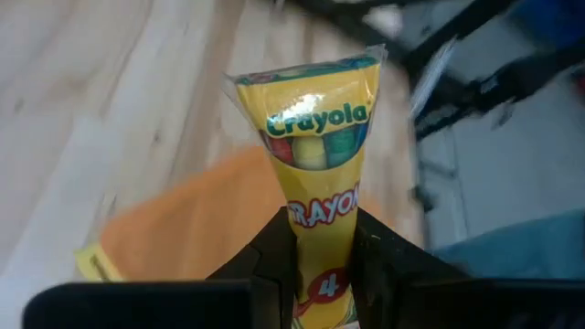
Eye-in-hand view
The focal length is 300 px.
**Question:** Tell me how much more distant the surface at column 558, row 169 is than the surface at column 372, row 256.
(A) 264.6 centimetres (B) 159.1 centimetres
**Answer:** A

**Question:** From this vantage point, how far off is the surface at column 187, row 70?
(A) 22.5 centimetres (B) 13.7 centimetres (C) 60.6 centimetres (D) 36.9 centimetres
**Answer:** D

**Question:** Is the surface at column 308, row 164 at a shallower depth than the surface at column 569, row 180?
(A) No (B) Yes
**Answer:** B

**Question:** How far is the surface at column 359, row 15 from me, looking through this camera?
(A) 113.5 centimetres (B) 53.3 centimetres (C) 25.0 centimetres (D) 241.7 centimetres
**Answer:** B

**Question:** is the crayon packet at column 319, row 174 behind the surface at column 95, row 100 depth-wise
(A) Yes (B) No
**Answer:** B

